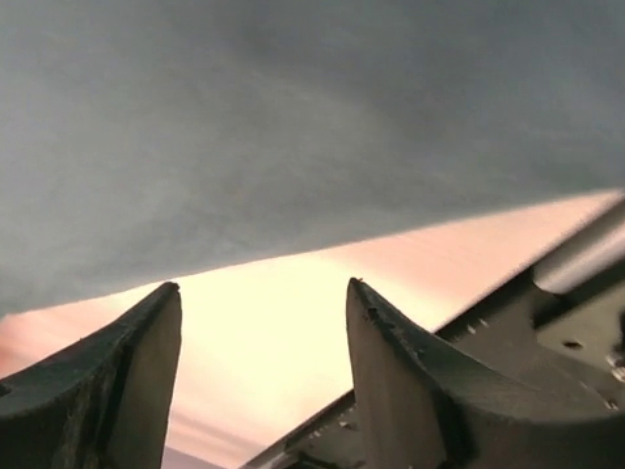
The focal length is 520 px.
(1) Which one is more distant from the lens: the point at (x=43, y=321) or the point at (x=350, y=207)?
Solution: The point at (x=43, y=321) is further.
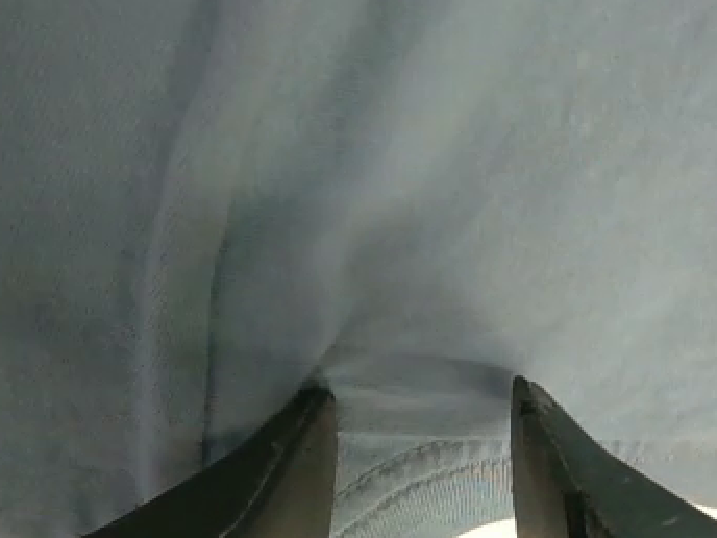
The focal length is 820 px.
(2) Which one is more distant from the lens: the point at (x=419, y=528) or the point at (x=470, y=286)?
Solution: The point at (x=419, y=528) is further.
